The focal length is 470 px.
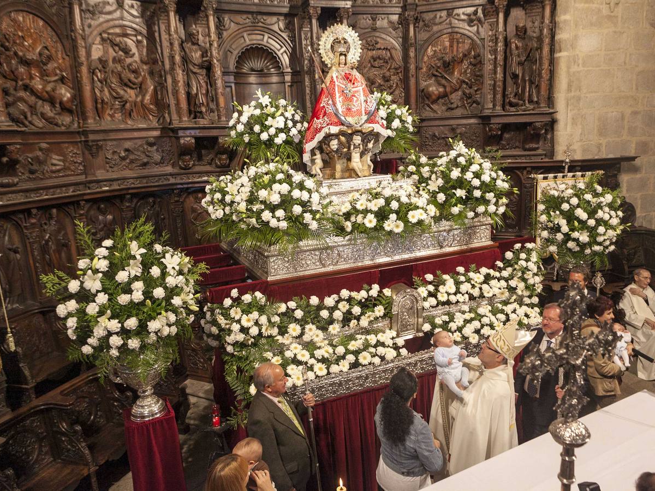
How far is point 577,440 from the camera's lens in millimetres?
1952

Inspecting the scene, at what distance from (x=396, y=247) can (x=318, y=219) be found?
110 cm

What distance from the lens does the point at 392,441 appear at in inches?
127

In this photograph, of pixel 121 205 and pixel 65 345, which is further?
pixel 121 205

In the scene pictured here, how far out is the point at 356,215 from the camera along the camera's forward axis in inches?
217

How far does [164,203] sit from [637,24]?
929cm

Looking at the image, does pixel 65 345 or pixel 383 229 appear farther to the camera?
pixel 65 345

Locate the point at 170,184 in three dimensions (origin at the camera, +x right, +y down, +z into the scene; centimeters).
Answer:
(-274, -107, 837)

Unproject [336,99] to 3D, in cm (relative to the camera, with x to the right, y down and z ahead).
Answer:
(12, -192, 621)

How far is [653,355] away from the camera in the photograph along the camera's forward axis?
574 cm

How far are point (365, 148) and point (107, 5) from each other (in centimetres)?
491

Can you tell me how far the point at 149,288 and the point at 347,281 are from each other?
2306mm

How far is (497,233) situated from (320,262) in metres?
5.35

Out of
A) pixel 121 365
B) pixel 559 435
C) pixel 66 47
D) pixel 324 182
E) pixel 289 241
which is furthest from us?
pixel 66 47

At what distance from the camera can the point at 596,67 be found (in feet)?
28.3

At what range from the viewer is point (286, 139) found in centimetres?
692

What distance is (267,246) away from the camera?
201 inches

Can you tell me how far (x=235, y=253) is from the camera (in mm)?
6446

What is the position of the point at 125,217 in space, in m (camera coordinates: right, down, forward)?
(-3.37, -0.46, 8.01)

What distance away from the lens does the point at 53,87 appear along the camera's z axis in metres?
7.15

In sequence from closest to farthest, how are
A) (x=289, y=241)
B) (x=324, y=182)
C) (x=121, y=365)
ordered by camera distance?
(x=121, y=365), (x=289, y=241), (x=324, y=182)

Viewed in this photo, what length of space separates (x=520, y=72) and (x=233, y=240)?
6.47 m

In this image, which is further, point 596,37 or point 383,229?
point 596,37
